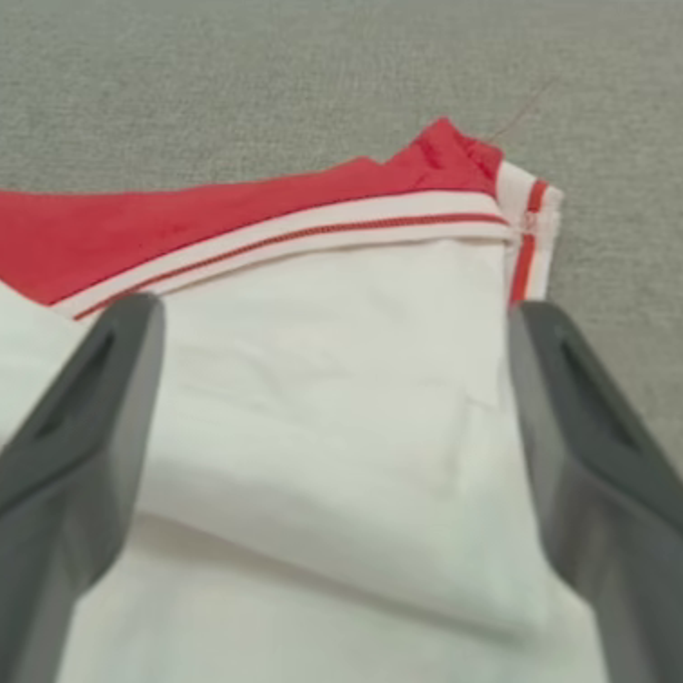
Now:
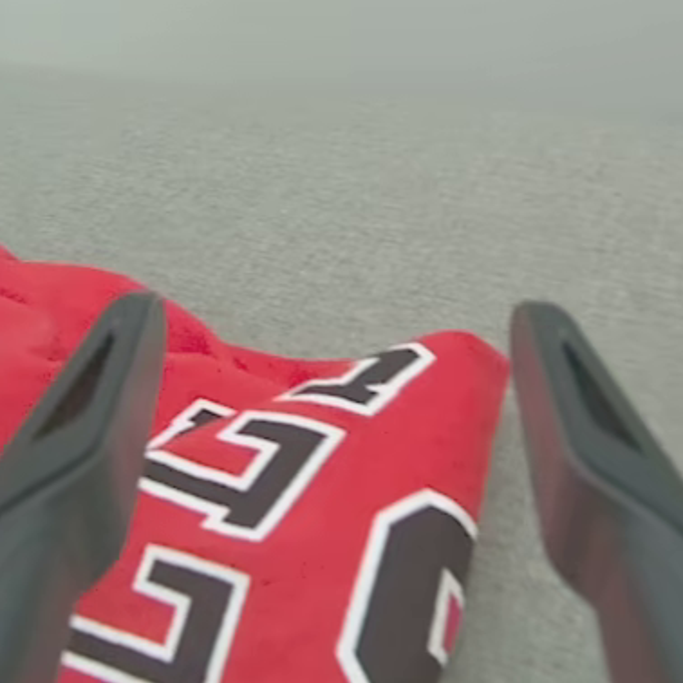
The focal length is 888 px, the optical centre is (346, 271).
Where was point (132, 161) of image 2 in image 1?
out of view
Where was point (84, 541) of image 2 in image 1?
on the gripper
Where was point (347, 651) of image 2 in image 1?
moved
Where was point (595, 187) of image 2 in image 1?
[28, 33]
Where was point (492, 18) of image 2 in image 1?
out of view
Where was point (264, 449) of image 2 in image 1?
moved
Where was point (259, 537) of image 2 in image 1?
moved
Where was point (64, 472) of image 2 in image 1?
on the gripper
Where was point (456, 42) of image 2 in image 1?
out of view
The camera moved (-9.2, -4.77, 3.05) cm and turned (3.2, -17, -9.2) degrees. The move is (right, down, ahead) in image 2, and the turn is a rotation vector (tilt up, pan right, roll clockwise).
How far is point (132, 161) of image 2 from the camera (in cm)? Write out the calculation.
In image 1: out of view, so can't triangulate
Depth ≈ 37.2 cm
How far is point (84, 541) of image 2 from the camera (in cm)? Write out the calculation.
In image 1: it moves with the camera, so can't triangulate
Depth ≈ 8.1 cm
